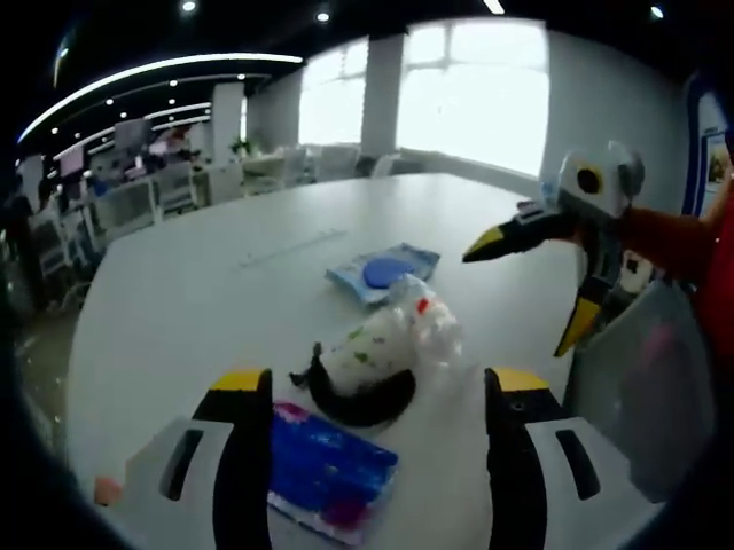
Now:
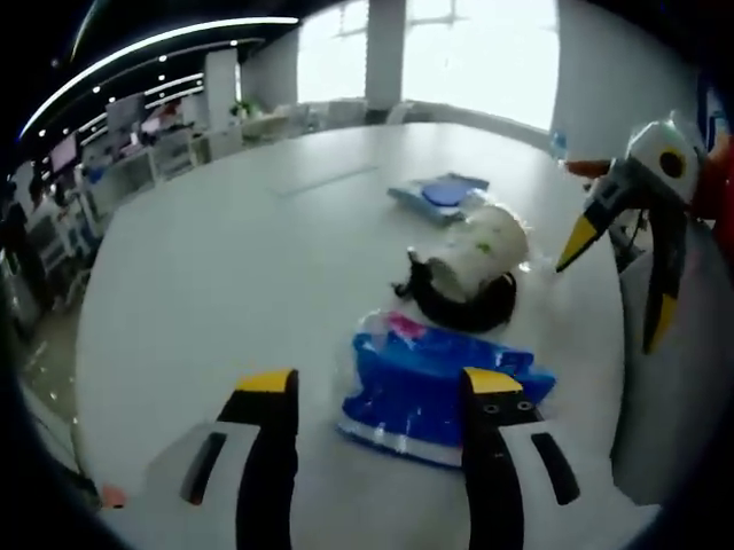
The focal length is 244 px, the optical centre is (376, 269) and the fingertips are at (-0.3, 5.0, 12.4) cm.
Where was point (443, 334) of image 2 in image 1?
[319, 424]
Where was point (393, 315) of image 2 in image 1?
[283, 402]
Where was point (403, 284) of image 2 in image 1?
[300, 375]
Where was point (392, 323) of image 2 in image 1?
[281, 409]
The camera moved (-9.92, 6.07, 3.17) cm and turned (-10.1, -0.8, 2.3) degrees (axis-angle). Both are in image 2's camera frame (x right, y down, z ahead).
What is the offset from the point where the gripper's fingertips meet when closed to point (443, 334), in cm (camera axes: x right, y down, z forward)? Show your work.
In image 1: (319, 424)
Lens distortion: too large to triangulate
Estimated depth ≈ 18.4 cm
Right of the camera ≈ 5.3 cm
Down from the camera ≈ 5.1 cm
Offset = (right, down, depth) - fingertips = (5.3, 5.1, 18.4) - (-0.3, 5.0, 12.4) = (5.6, 0.1, 6.0) cm
Between the fingers? no
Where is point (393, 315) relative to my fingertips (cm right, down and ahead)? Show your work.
In image 1: (283, 402)
Lens distortion: too large to triangulate
Estimated depth ≈ 19.2 cm
Right of the camera = (x - centre x) · depth / focal length = (393 - 376) · 19.2 / 244 = 1.3 cm
Down from the camera = (y - centre y) · depth / focal length = (315 - 269) · 19.2 / 244 = 3.6 cm
Offset = (right, down, depth) - fingertips = (1.3, 3.6, 19.2) - (-0.3, 5.0, 12.4) = (1.6, -1.4, 6.8) cm
Between the fingers? no
